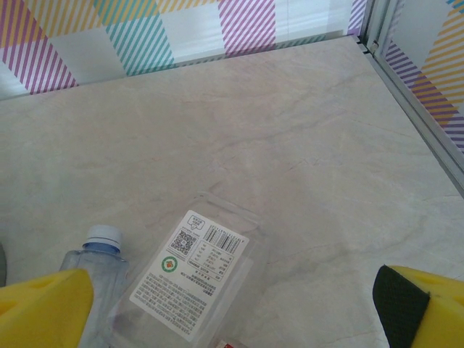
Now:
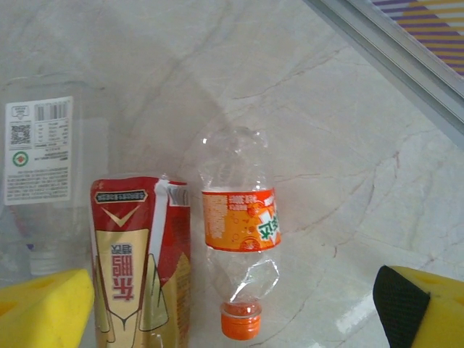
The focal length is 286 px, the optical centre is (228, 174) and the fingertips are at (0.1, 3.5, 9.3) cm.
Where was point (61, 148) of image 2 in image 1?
[211, 280]
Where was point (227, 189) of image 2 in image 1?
out of view
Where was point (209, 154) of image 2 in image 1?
out of view
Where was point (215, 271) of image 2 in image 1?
out of view
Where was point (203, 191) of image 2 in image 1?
out of view
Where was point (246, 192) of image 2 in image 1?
out of view
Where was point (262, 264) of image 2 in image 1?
out of view
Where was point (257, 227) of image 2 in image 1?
out of view
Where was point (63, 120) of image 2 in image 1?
[227, 255]
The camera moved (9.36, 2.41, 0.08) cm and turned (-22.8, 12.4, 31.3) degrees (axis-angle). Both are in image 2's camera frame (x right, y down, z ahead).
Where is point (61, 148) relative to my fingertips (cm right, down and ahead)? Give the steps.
In image 1: (211, 280)
Lens distortion: small
Corrected for the turn = (211, 280) rotated by (22.8, -12.4, -31.3) degrees = (179, 178)
Shift in x = 179 − 61 = 118 px
Pixels from centre = 179 − 228 = -49 px
Depth = (focal length × move right − pixels from centre × move ahead) ÷ shift = (286 × 9.36 − (-49) × 0.08) ÷ 118 = (2676.96 − (-3.92)) ÷ 118 = 2680.88 ÷ 118 = 22.7 cm
Right of the camera = (x − centre x) × depth ÷ focal length = (61 − 228) × 22.7 ÷ 286 = -13.3 cm
Down from the camera = (y − centre y) × depth ÷ focal length = (148 − 174) × 22.7 ÷ 286 = -2.1 cm
From the fingertips = (right, down, depth) − fingertips = (-13.3, -2.1, 22.7) − (0.1, 3.5, 9.3) = (-13.4, -5.6, 13.4) cm
Between the fingers? no
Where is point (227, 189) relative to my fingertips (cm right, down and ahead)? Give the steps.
In image 1: out of view, so can't triangulate
Depth ≈ 20.2 cm
Right of the camera = (x − centre x) × depth ÷ focal length = (227 − 228) × 20.2 ÷ 286 = -0.1 cm
Down from the camera = (y − centre y) × depth ÷ focal length = (189 − 174) × 20.2 ÷ 286 = 1.1 cm
From the fingertips = (right, down, depth) − fingertips = (-0.1, 1.1, 20.2) − (0.1, 3.5, 9.3) = (-0.2, -2.4, 10.9) cm
Between the fingers? no
